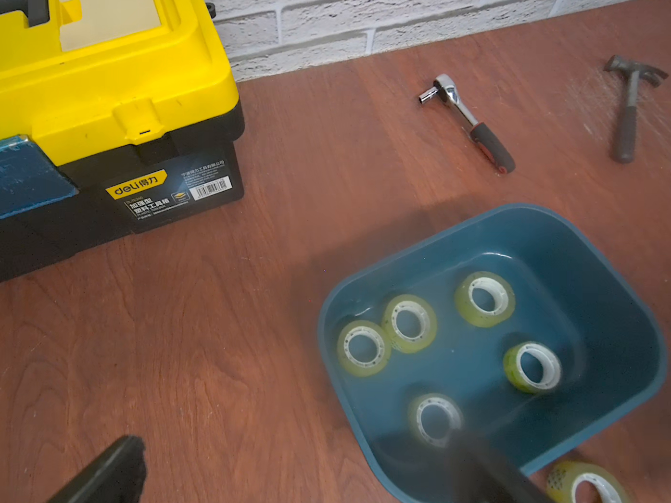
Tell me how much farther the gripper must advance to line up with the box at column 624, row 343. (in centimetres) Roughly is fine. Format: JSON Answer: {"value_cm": 14}
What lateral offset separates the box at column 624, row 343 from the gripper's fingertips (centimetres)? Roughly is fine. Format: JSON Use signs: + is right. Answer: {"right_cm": 26}
